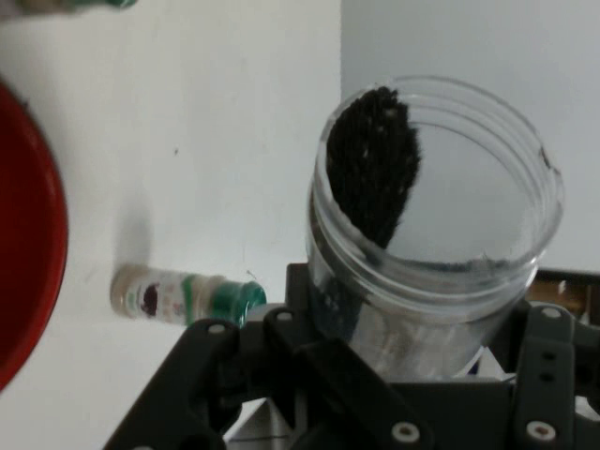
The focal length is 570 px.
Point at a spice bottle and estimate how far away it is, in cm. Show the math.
Position in the image: (183, 297)
Opposite edges: (183, 325), (191, 273)
Size in pixels = sqrt((191 - 183)^2 + (325 - 273)^2) = 53 px
Physical size: about 3.5 cm
Depth = focal length * physical size / size in pixels = 570 * 3.5 / 53 = 37.6 cm
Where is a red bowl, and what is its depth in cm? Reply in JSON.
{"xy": [29, 254], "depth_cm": 27.3}
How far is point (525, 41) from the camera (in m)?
0.863
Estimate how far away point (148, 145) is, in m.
0.417
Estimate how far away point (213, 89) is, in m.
0.487
